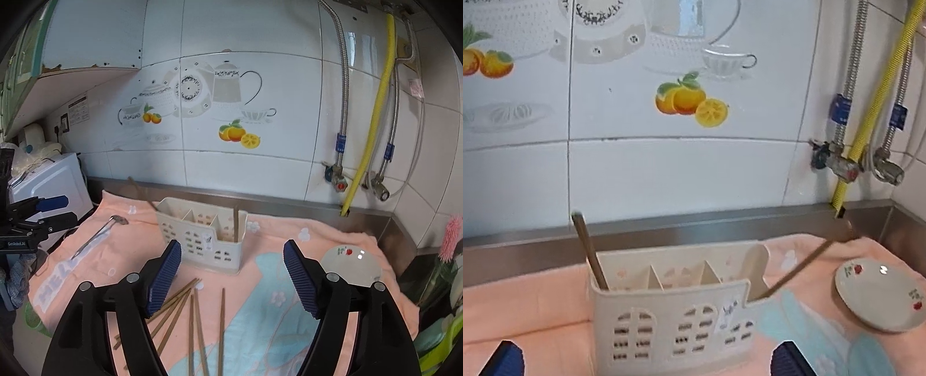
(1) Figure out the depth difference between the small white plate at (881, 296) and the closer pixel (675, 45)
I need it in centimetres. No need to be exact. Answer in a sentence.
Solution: Along the viewing axis, the small white plate at (881, 296) lies beyond pixel (675, 45) by 16cm.
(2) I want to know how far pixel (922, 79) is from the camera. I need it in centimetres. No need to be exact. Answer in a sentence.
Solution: From where the picture was taken, pixel (922, 79) is about 61cm away.
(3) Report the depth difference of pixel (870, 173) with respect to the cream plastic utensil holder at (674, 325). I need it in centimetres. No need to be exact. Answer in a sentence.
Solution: The distance from the camera to pixel (870, 173) exceeds that to the cream plastic utensil holder at (674, 325) by 33cm.
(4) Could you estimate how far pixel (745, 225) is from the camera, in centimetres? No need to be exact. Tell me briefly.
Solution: Measured from the camera, pixel (745, 225) is 52cm away.
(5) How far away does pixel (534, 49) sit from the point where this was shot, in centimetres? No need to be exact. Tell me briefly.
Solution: In this image, the depth of pixel (534, 49) is roughly 33cm.
